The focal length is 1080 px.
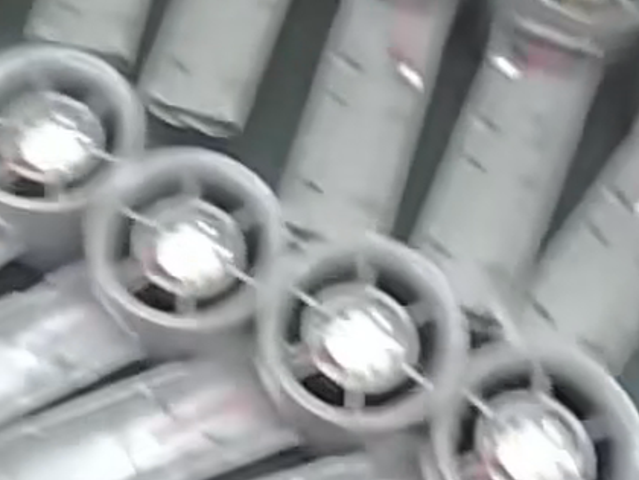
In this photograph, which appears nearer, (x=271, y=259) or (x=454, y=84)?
(x=271, y=259)

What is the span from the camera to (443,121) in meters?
0.37

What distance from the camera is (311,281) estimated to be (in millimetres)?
323

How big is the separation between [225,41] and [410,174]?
84mm

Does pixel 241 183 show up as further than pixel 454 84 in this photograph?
No

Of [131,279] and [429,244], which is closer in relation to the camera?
[131,279]

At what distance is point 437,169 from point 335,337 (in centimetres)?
7.7

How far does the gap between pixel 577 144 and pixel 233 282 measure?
130mm

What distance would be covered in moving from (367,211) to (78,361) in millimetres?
106

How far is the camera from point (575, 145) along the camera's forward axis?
373mm

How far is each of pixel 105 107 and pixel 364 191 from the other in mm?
89

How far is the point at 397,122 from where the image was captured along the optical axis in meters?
0.37

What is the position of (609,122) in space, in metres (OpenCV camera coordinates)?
(0.098, -0.040, 0.378)

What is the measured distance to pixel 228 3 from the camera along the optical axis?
393mm

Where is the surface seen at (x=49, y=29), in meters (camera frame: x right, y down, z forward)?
(-0.096, -0.075, 0.381)

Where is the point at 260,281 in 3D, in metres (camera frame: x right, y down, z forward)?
(-0.018, 0.012, 0.321)

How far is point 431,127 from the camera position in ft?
1.22

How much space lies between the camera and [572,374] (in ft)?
1.04

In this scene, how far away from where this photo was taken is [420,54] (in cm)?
38.2

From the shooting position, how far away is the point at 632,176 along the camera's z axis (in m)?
0.38

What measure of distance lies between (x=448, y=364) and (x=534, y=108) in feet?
0.37
